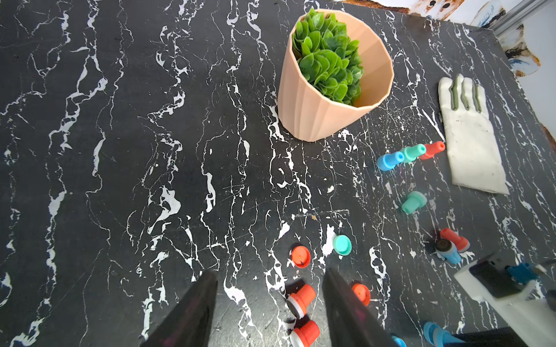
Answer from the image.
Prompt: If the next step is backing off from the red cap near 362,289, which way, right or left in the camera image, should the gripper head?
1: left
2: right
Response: 1

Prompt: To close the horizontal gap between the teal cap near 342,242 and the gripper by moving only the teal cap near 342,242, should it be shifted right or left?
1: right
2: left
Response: 2

